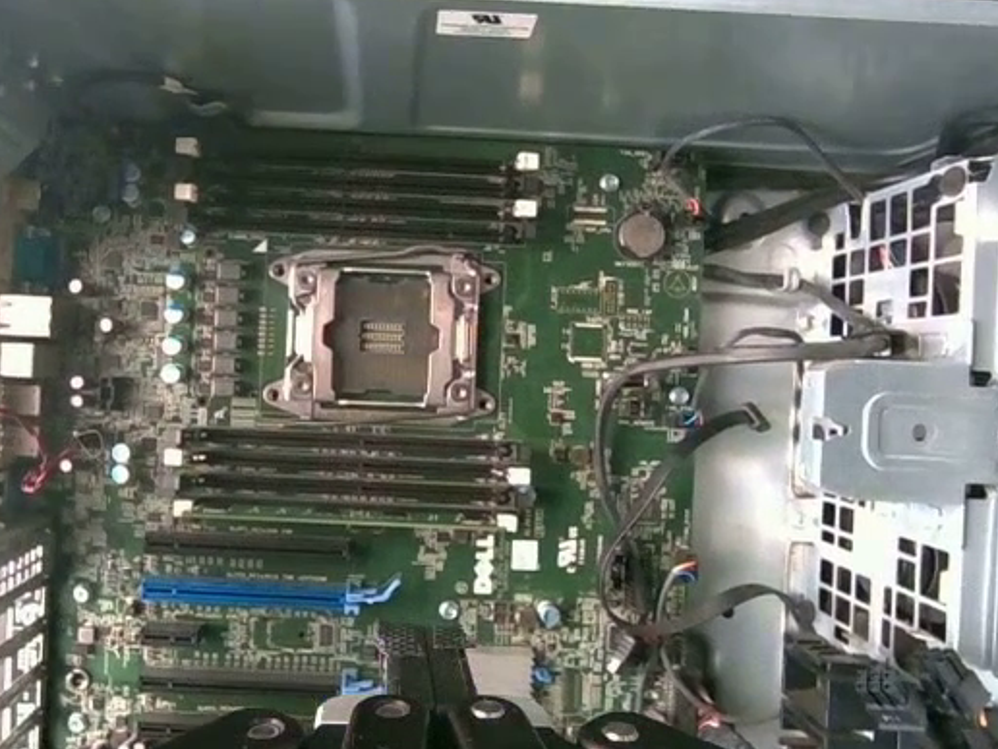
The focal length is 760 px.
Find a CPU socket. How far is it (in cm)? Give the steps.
Pixel: (381, 320)
Edge pixels: (289, 335), (476, 335)
Size in the image = 476 - 289 = 187 px
Real size ≈ 8.4 cm
Distance from the camera = focal length · real size / size in the image = 760 · 8.4 / 187 = 34.1 cm
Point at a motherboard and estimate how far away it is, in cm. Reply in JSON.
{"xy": [335, 343], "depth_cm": 34.2}
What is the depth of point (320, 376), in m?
0.337
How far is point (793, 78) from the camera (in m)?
0.264
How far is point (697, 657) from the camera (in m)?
0.349
